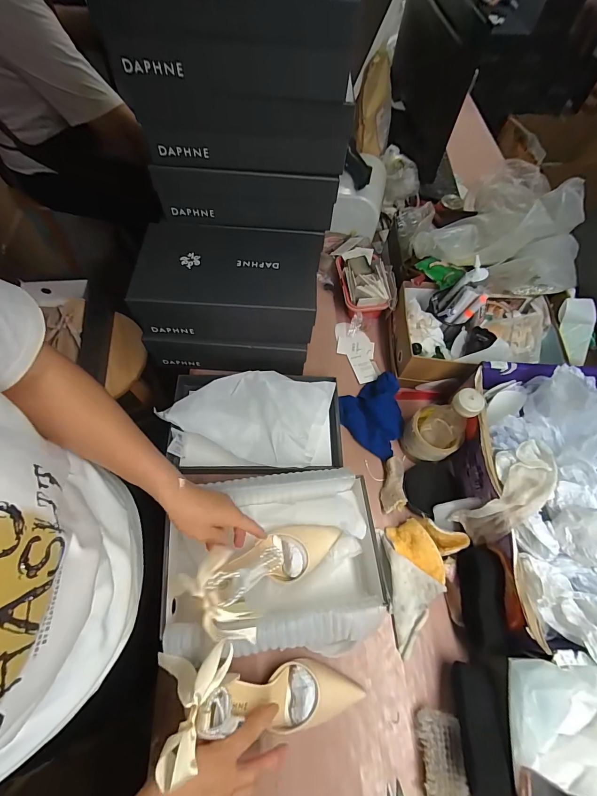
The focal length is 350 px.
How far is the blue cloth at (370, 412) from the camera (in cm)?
66.3
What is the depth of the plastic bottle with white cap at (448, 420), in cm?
56.5
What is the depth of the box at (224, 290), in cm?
61.6
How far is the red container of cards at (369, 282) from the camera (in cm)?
76.7
